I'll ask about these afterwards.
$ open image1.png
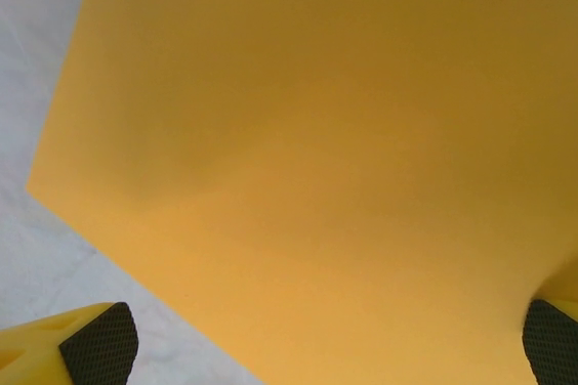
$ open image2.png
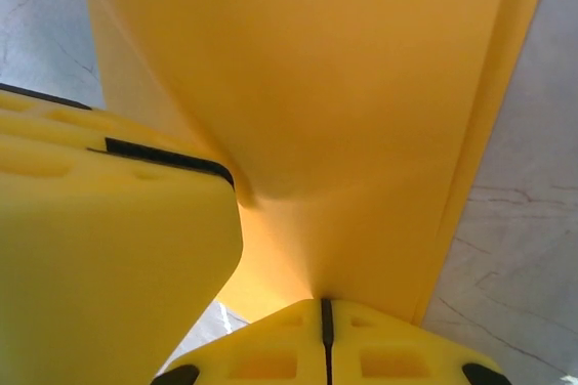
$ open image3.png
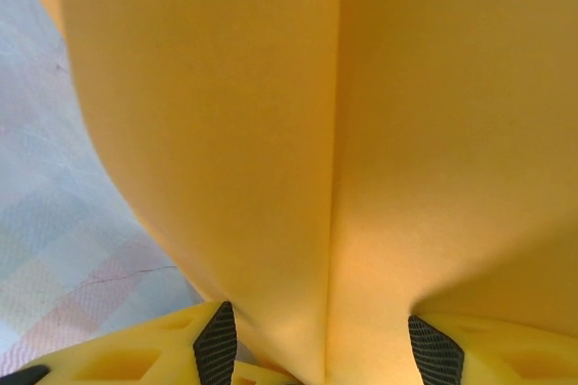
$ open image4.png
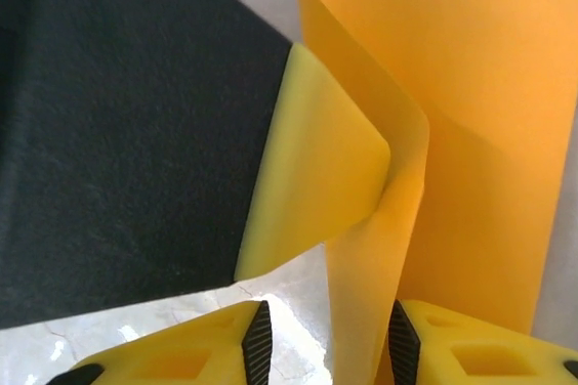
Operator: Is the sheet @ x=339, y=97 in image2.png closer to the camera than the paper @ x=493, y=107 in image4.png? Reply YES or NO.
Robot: YES
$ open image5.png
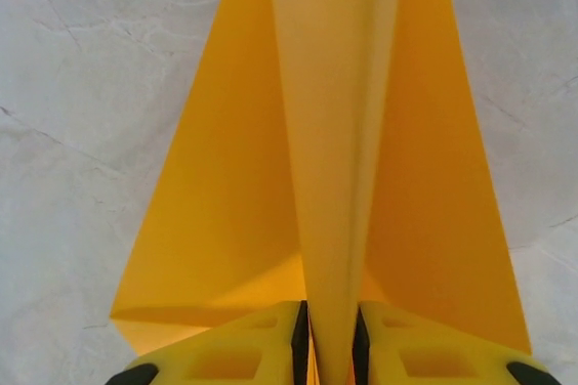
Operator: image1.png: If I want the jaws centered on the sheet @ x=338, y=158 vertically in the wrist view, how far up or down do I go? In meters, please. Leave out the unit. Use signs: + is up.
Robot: 0.035
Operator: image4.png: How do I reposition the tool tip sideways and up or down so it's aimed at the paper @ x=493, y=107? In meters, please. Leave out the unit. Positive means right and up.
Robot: (0.038, 0.044)
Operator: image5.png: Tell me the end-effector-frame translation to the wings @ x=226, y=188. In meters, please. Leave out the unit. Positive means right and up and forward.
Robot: (-0.027, 0.020, 0.026)
